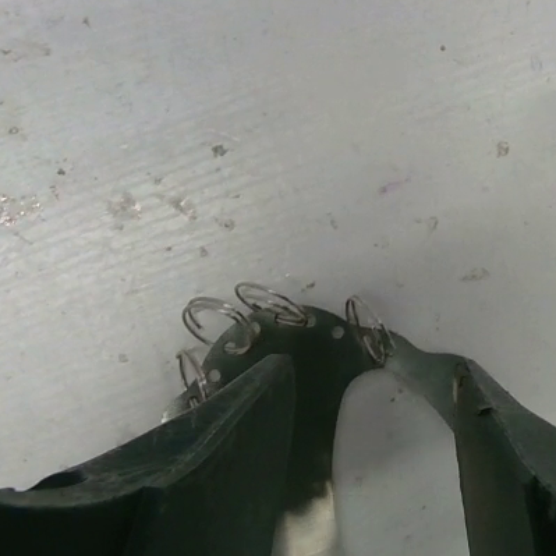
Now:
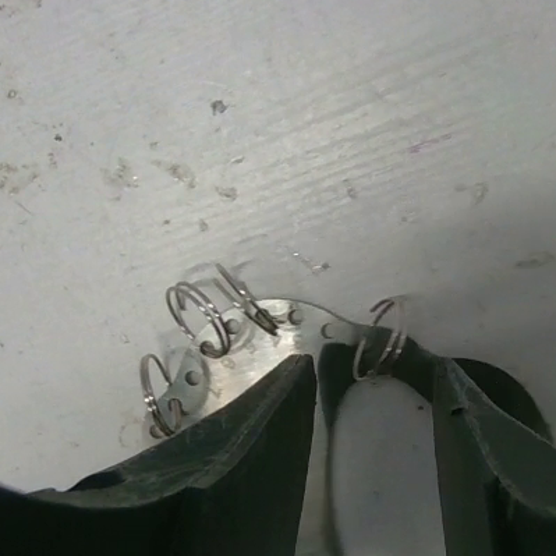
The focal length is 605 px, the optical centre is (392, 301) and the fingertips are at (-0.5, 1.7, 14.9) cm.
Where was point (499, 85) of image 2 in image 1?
[444, 143]
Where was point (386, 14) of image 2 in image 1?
[359, 85]
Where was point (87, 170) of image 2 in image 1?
[90, 202]
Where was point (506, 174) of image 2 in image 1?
[451, 210]
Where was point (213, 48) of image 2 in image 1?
[215, 101]
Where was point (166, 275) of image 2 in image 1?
[167, 297]
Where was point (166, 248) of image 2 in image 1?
[168, 272]
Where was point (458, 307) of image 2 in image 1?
[419, 314]
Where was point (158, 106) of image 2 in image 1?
[162, 148]
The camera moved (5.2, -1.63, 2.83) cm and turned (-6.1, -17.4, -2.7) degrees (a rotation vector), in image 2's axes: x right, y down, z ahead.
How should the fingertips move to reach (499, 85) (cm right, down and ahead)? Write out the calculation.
In image 1: (444, 143)
Lens distortion: small
With the camera's turn undone = (444, 143) rotated by (6.1, 17.4, 2.7) degrees = (656, 63)
Disparity in x = 656 - 499 = 157 px
Pixels from centre = 656 - 392 = 264 px
Depth = (focal length * move right - pixels from centre * move ahead) / disparity = (605 * 5.2 - 264 * 2.83) / 157 = (3146 - 747.12) / 157 = 2398.88 / 157 = 15.3 cm
Right of the camera = (x - centre x) * depth / focal length = (499 - 392) * 15.3 / 605 = 2.7 cm
Down from the camera = (y - centre y) * depth / focal length = (85 - 301) * 15.3 / 605 = -5.5 cm
From the fingertips = (right, down, depth) - fingertips = (2.7, -5.5, 15.3) - (-0.5, 1.7, 14.9) = (3.2, -7.2, 0.4) cm
Would the fingertips close on that exact spot? no
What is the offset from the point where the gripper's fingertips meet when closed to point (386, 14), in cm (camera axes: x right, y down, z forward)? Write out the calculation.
In image 1: (359, 85)
Lens distortion: small
With the camera's turn undone = (359, 85) rotated by (6.1, 17.4, 2.7) degrees = (562, 3)
Disparity in x = 562 - 386 = 176 px
Pixels from centre = 562 - 392 = 170 px
Depth = (focal length * move right - pixels from centre * move ahead) / disparity = (605 * 5.2 - 170 * 2.83) / 176 = (3146 - 481.1) / 176 = 2664.9 / 176 = 15.1 cm
Right of the camera = (x - centre x) * depth / focal length = (386 - 392) * 15.1 / 605 = -0.1 cm
Down from the camera = (y - centre y) * depth / focal length = (14 - 301) * 15.1 / 605 = -7.2 cm
From the fingertips = (right, down, depth) - fingertips = (-0.1, -7.2, 15.1) - (-0.5, 1.7, 14.9) = (0.4, -8.9, 0.2) cm
Would the fingertips close on that exact spot? no
